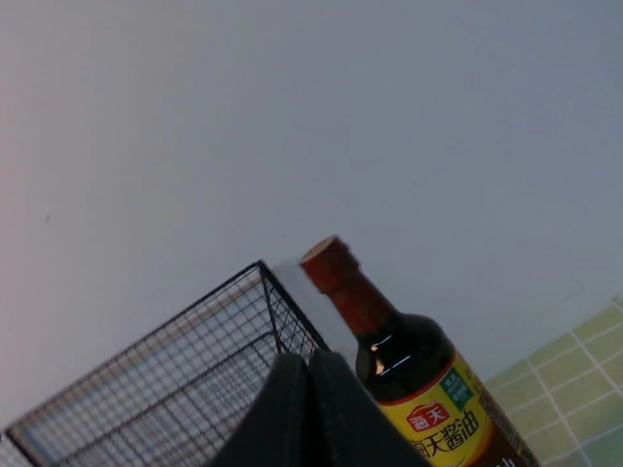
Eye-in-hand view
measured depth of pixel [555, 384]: 21.7 inches.
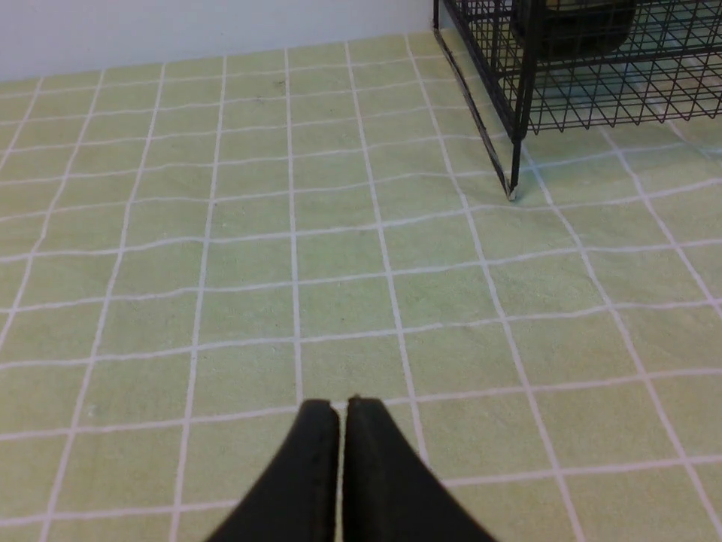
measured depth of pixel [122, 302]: 14.1 inches.
